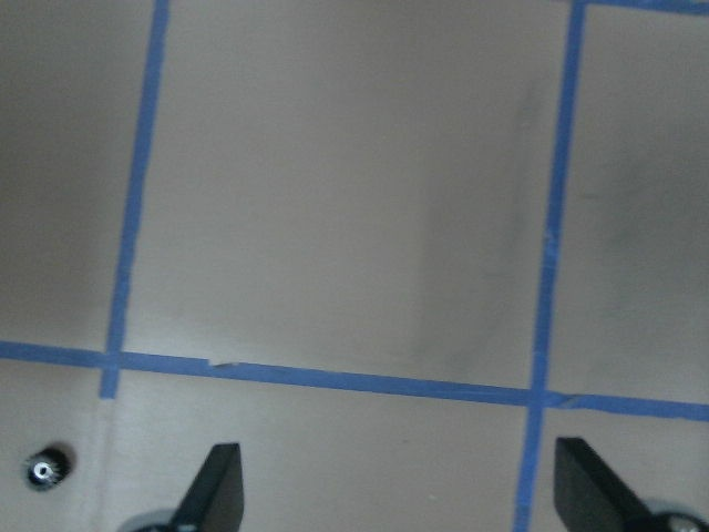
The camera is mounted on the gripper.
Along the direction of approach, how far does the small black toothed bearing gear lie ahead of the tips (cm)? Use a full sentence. The axial distance from the jaws to the small black toothed bearing gear is 12.3 cm.
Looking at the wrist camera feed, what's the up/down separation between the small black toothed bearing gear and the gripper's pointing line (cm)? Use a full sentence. Relative to where the jaws point in the wrist view, the small black toothed bearing gear is 7.0 cm down.
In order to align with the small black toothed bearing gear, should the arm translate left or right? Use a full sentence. For alignment with the small black toothed bearing gear, the direction of travel is left.
